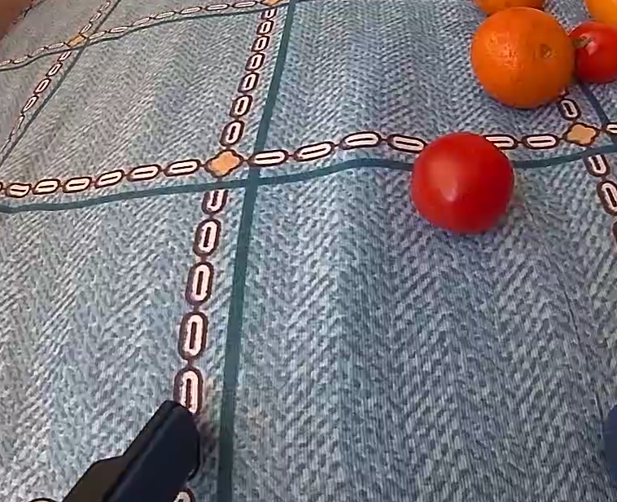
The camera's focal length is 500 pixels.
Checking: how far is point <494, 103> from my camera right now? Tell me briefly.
17.2 centimeters from the camera.
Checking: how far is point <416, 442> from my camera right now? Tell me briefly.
10.5 centimeters from the camera.
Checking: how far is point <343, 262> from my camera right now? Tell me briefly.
13.6 centimeters from the camera.
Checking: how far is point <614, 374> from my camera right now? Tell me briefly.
10.5 centimeters from the camera.
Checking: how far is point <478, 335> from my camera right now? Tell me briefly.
11.9 centimeters from the camera.
